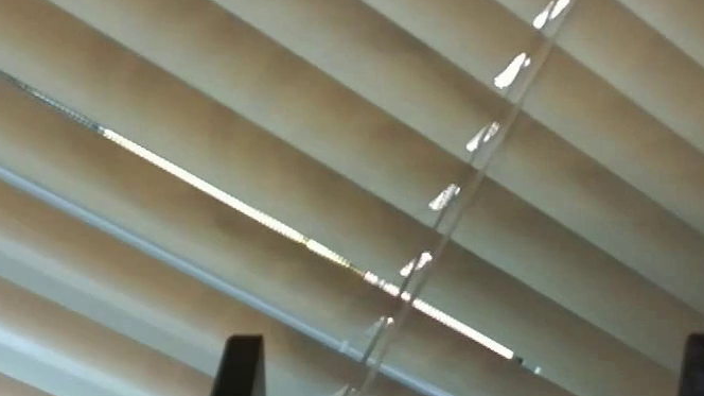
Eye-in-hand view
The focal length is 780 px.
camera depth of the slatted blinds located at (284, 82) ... 0.190 metres
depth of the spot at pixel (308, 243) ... 0.198 metres
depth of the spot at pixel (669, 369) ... 0.231 metres
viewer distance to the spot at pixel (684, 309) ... 0.229 metres
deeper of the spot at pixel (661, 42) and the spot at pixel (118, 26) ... the spot at pixel (661, 42)
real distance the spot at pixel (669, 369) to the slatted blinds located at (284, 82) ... 0.142 metres
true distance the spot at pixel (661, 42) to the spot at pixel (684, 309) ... 0.077 metres
